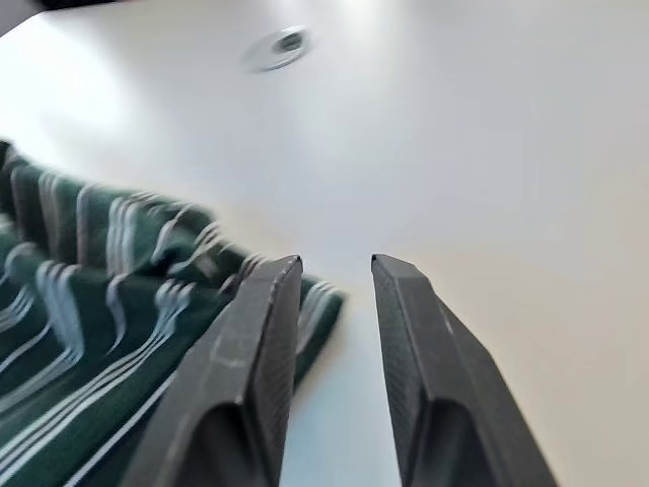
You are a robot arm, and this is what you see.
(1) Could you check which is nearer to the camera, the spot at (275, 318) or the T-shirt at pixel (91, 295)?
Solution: the spot at (275, 318)
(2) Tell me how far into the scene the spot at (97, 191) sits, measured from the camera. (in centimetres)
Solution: 18.4 centimetres
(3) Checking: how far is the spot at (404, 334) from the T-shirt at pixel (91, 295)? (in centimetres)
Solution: 14.6 centimetres
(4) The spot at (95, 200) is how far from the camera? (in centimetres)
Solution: 18.1 centimetres
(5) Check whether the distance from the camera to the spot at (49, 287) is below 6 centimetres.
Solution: nope
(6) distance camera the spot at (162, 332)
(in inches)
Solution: 5.2 inches
